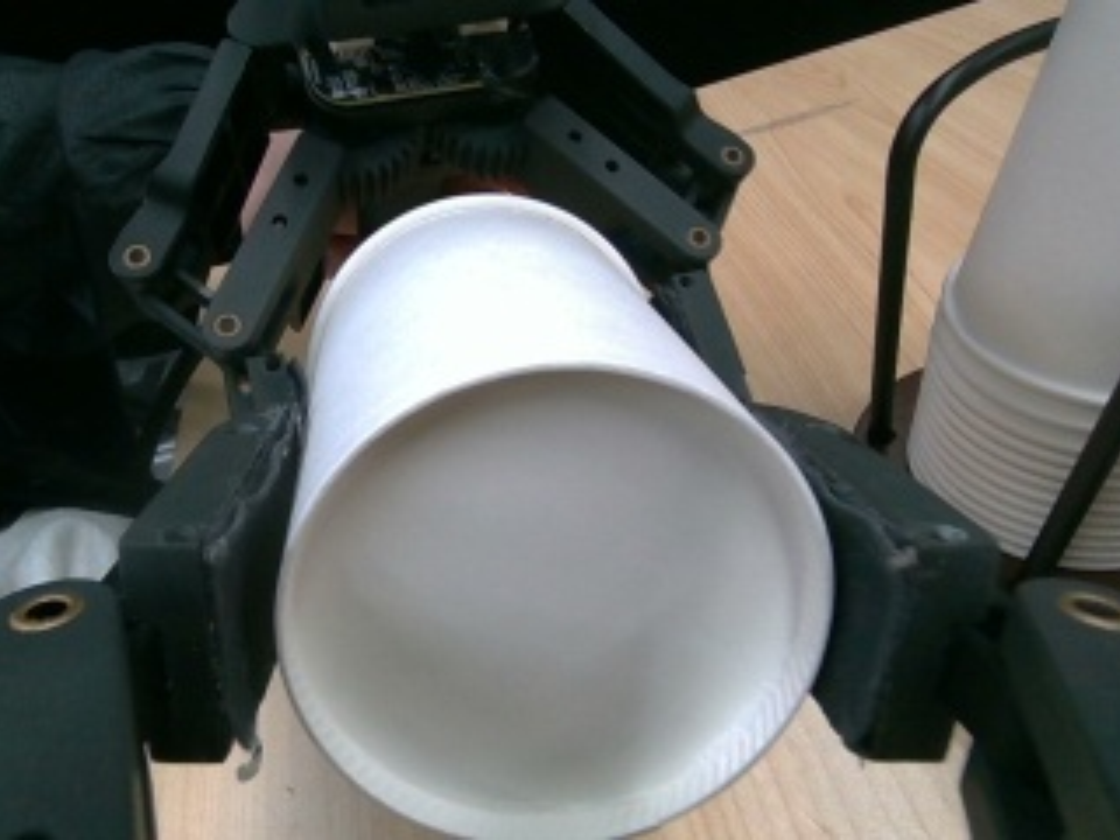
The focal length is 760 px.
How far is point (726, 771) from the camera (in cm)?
7.5
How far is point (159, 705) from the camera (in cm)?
6.8
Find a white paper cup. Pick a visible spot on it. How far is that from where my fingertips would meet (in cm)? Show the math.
Where the fingertips would meet: pixel (517, 463), depth: about 11.2 cm
White paper cup: pixel (554, 586), depth: about 7.2 cm
Ahead = object depth - fingertip depth = 7.2 - 11.2 = -4.0 cm
Right of the fingertips: about 0.0 cm
Down from the fingertips: about 0.9 cm
Straight-line distance = sqrt(ahead^2 + right^2 + down^2) = sqrt((-4.0)^2 + 0.0^2 + 0.9^2) = 4.1 cm
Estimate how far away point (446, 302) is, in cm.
7.9
